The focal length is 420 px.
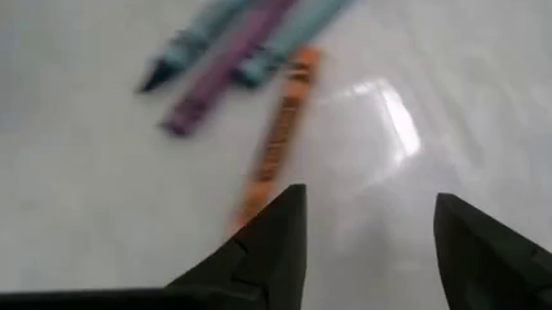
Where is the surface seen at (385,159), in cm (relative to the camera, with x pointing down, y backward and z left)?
(0.2, -14.1, -3.8)

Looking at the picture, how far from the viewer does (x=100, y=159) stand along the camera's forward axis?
0.14 metres

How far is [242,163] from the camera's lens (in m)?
0.14

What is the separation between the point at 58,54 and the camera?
0.15m

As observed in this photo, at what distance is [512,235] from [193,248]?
0.311 ft

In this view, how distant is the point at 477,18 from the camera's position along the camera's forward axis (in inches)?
5.87

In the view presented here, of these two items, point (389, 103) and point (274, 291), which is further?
point (389, 103)

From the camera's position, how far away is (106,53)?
14.7 centimetres

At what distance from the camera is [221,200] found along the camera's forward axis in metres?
0.14

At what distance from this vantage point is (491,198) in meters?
0.14

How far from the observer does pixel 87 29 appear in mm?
149

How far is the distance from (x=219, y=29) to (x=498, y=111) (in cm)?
10.3

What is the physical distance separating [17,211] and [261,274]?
0.10 m

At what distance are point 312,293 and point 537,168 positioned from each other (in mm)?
91

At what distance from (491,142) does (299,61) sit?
7.5cm

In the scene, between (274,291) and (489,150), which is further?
(489,150)

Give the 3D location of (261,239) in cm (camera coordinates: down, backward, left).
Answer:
(1.5, -7.8, 0.2)

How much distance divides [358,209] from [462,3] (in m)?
0.09

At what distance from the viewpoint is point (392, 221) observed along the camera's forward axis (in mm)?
137

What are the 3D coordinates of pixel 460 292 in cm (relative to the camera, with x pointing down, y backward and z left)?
(2.9, -8.5, -3.9)
